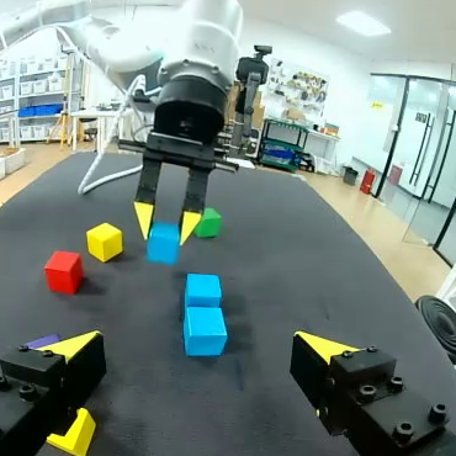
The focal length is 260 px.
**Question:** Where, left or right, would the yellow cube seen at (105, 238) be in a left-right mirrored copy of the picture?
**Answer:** right

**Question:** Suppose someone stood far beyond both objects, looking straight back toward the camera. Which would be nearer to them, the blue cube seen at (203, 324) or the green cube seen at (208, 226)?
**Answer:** the green cube

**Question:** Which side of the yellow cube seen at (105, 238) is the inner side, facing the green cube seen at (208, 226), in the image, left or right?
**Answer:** right

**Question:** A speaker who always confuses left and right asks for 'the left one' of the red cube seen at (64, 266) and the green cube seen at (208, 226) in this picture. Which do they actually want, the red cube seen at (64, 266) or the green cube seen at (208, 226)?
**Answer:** the green cube

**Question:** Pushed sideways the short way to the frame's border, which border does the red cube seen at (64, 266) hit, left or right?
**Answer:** left

